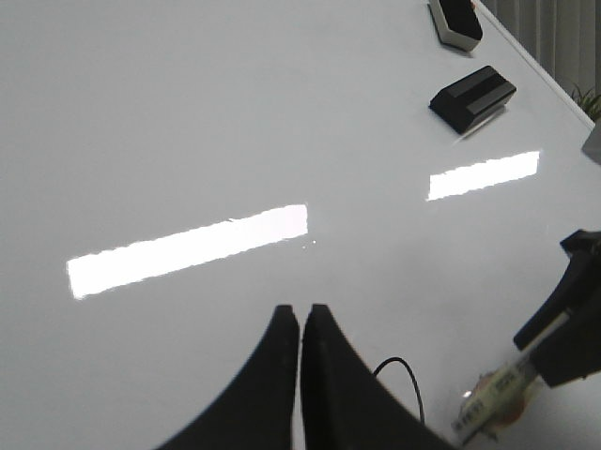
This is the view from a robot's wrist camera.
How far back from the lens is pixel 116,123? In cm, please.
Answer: 35.6 cm
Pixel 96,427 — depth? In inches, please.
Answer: 9.4 in
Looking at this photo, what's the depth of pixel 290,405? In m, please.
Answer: 0.074 m
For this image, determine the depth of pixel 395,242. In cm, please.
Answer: 38.6 cm
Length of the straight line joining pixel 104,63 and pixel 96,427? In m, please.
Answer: 0.283 m
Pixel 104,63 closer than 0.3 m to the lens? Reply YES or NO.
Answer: NO
